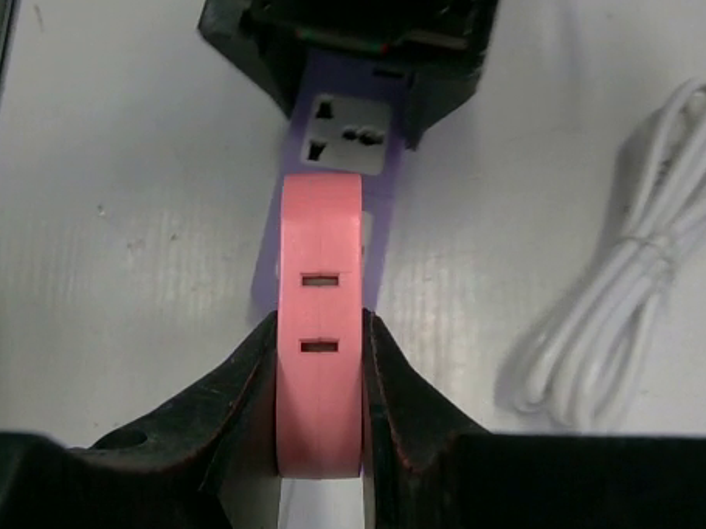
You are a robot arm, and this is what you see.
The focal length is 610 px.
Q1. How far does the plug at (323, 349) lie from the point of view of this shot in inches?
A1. Roughly 4.6 inches.

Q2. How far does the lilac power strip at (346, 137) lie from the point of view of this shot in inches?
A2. Roughly 9.9 inches.

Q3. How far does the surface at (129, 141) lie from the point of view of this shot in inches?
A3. Roughly 11.1 inches.

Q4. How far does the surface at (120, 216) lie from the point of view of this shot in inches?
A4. Roughly 10.7 inches.

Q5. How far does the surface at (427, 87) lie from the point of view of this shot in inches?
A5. Roughly 8.0 inches.

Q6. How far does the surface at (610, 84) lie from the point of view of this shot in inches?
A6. Roughly 11.7 inches.

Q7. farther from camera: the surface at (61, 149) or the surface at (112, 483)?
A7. The surface at (61, 149).

